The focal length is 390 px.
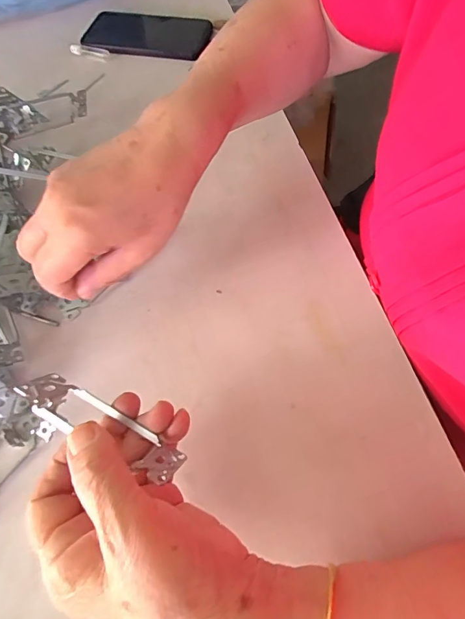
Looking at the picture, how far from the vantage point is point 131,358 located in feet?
1.124

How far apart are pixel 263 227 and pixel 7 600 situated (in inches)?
12.71

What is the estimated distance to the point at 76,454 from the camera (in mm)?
225

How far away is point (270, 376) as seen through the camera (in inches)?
12.85

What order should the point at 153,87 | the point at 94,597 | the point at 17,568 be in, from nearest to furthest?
the point at 94,597
the point at 17,568
the point at 153,87

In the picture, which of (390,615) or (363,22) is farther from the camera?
(363,22)

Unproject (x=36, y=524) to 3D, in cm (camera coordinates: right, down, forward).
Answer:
(-10.0, 11.0, 23.5)

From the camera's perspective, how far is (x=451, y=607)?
20.7cm

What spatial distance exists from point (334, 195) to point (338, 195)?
0.015m

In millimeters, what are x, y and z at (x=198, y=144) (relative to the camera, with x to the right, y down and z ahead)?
(-23, -117, 268)

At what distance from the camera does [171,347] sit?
13.53 inches

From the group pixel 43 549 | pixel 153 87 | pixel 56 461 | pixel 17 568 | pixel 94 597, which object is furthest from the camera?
pixel 153 87

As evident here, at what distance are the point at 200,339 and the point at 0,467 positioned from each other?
0.167 m

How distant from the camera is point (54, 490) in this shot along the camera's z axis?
0.249 metres

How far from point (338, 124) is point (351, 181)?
0.218 meters

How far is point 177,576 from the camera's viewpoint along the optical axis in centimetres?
19.6

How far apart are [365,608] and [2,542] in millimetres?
241

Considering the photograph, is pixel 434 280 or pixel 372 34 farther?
pixel 372 34

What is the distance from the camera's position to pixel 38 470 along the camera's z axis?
320mm

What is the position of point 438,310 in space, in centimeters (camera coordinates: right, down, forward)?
(11.3, 0.0, 20.8)

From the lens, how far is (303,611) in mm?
208

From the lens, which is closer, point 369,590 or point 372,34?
point 369,590

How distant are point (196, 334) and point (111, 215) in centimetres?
13.3
